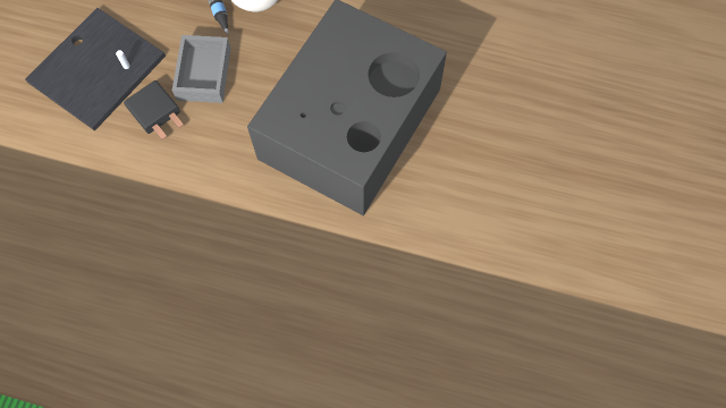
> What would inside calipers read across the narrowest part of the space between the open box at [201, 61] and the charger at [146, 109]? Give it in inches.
0.2
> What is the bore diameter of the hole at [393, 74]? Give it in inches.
2.1
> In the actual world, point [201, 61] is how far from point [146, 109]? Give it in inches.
3.4
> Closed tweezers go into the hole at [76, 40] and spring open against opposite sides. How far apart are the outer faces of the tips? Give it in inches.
0.5
